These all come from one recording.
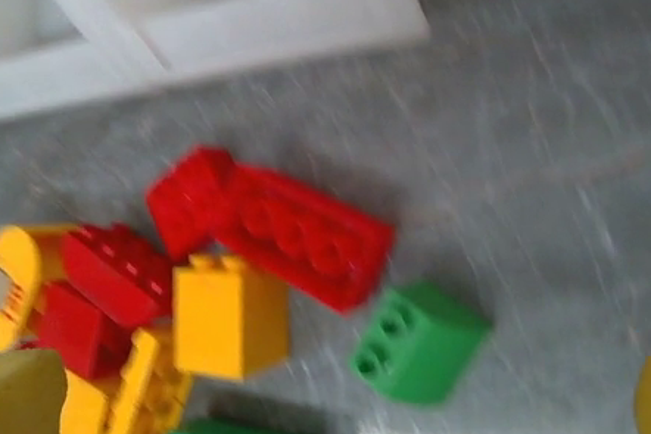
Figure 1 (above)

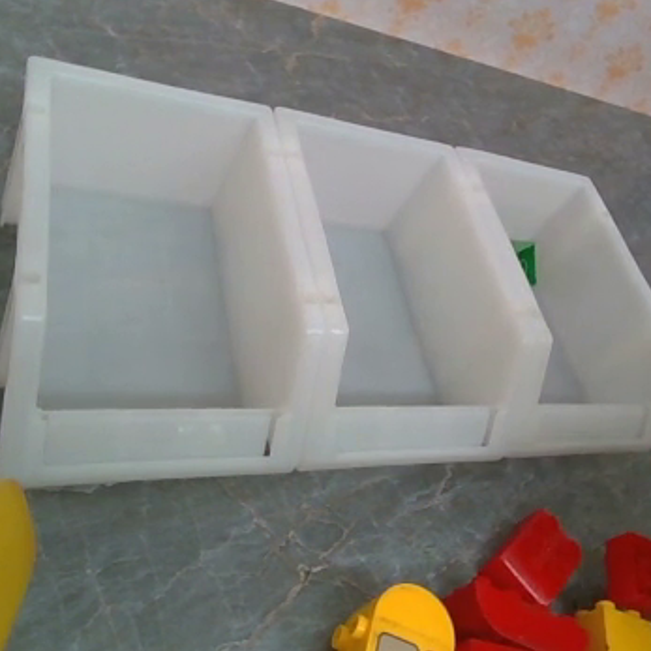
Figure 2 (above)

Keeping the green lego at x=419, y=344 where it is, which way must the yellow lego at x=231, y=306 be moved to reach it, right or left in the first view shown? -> right
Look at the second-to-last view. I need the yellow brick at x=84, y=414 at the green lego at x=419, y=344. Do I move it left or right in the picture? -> right
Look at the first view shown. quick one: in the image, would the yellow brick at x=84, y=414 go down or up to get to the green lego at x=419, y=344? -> up
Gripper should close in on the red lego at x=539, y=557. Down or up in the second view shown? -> down
